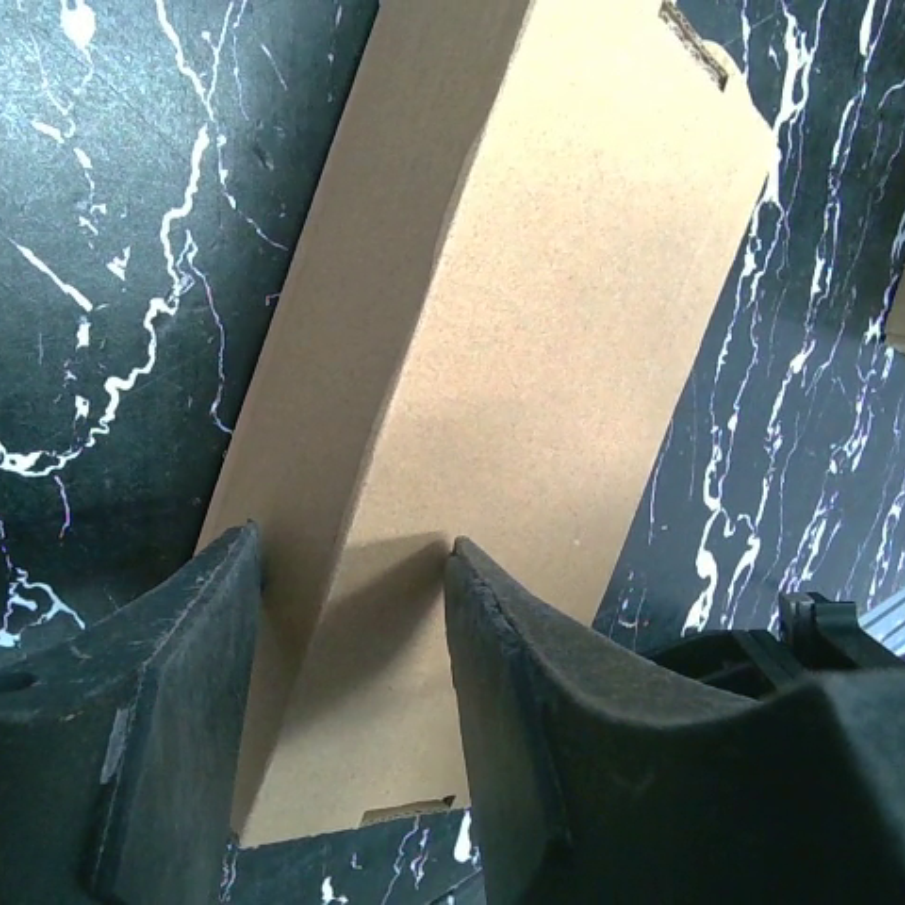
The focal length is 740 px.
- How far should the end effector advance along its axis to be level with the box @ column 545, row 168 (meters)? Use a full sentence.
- Counting only the direction the gripper points, the box @ column 545, row 168 is ahead of the jaw tips by 0.043 meters.
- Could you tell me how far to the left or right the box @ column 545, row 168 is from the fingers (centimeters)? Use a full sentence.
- The side-to-side move that centers the gripper on the box @ column 545, row 168 is 3.5 centimeters to the right.
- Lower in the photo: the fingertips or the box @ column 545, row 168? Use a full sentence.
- The fingertips are lower in the photo.
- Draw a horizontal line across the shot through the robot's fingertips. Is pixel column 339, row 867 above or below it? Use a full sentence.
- In the shot, pixel column 339, row 867 is below the robot's fingertips.
